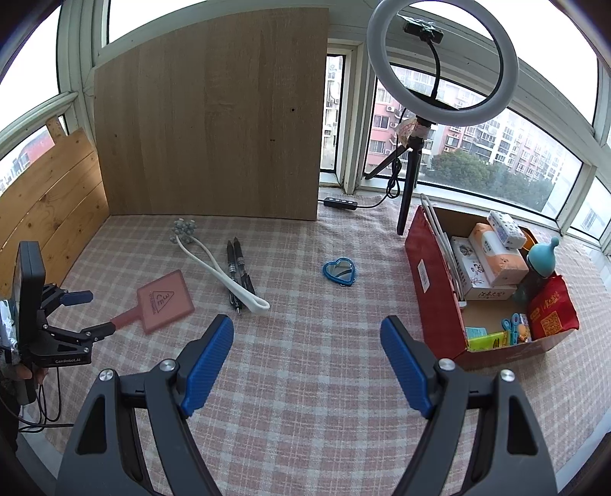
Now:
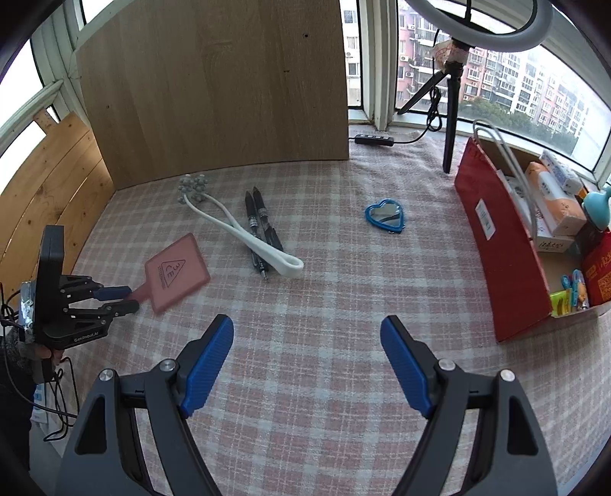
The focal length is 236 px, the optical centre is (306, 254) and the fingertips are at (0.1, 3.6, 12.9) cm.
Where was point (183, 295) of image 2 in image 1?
[170, 320]
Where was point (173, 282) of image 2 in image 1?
[162, 309]
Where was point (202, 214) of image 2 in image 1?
[190, 255]
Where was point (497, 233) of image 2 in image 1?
[430, 287]
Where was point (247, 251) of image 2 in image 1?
[225, 291]
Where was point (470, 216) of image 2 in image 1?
[413, 273]
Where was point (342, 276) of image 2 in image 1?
[299, 317]
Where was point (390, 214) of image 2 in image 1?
[345, 269]
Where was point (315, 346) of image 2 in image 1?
[274, 368]
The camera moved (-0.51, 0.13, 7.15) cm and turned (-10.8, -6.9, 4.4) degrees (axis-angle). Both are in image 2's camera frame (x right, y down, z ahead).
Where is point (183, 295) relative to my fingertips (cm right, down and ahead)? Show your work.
In image 1: (170, 320)
Lens distortion: too large to triangulate
Estimated depth ≈ 25.2 cm
Right of the camera ≈ -14.8 cm
Down from the camera ≈ 4.9 cm
Offset = (right, down, depth) - fingertips = (-14.8, 4.9, 25.2) - (0.1, 3.6, 12.9) = (-14.9, 1.3, 12.3) cm
If I closed now, would that point be between the fingertips? no
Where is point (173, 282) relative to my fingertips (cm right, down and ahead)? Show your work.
In image 1: (162, 309)
Lens distortion: too large to triangulate
Estimated depth ≈ 26.1 cm
Right of the camera ≈ -16.8 cm
Down from the camera ≈ 3.6 cm
Offset = (right, down, depth) - fingertips = (-16.8, 3.6, 26.1) - (0.1, 3.6, 12.9) = (-16.9, 0.0, 13.2) cm
If I closed now, would that point be between the fingertips? no
